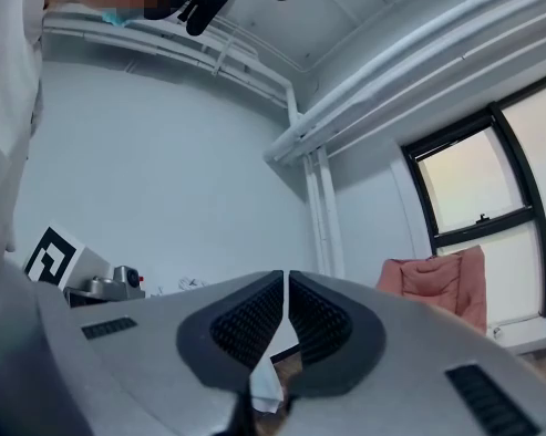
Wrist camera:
Next, the distance between the spot at pixel (240,186) and the spot at pixel (402,142). (in feet) Digits only. 5
At what distance from the camera does the spot at pixel (205,226) appear in feet? Digits only. 4
how far is the spot at pixel (342,214) from the spot at pixel (160,101) in real life
(in feet) Digits only. 7
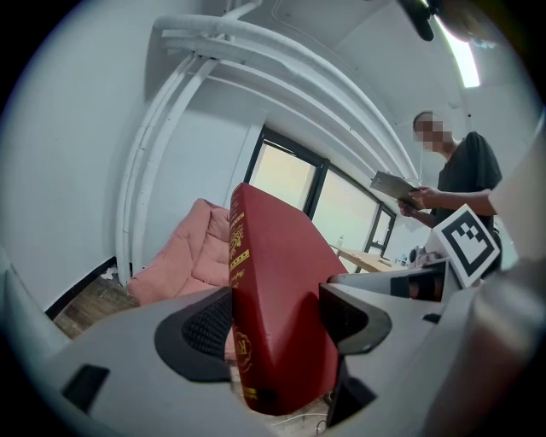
Next, the distance between the book near (273,308) and the spot at pixel (275,192). (in feet) Digits only. 5
At what distance from the camera does the spot at pixel (290,136) appear in feet? Digits only. 4
how far is the spot at pixel (203,158) from the spot at pixel (304,242) in real life
(in feet) Digits only. 4
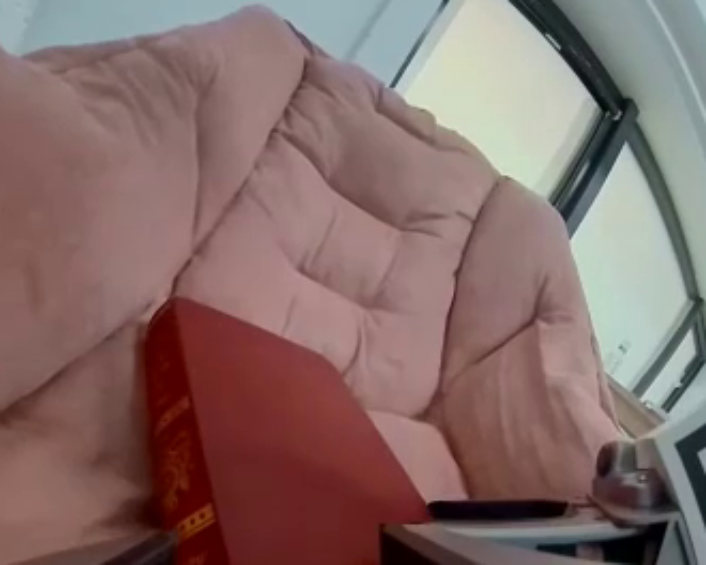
Next, the distance between the spot at pixel (514,155) and the spot at pixel (369,195). (in feet) Digits only. 3
At what distance from the camera does the spot at pixel (469,444) appear in feet? Digits only. 1
